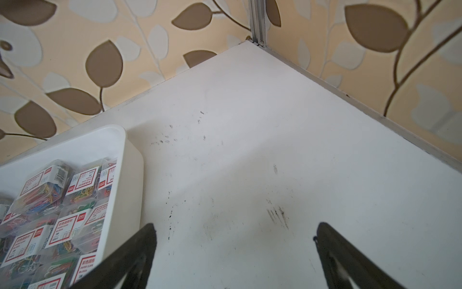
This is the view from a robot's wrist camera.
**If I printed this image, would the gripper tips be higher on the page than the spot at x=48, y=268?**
yes

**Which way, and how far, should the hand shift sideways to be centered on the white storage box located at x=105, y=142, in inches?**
9.4 inches left

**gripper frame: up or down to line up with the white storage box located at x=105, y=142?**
down

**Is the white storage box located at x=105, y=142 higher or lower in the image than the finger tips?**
higher

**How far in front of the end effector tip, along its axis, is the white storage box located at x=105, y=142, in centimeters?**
19.6 centimeters

